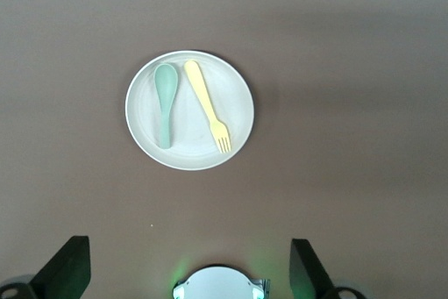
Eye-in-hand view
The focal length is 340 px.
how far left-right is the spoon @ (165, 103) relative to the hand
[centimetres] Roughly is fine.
Left 6 centimeters
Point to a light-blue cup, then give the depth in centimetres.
Light-blue cup not visible
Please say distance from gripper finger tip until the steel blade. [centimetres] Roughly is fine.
Not in this picture
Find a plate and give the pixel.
(190, 148)
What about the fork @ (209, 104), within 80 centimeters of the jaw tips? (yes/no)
Yes
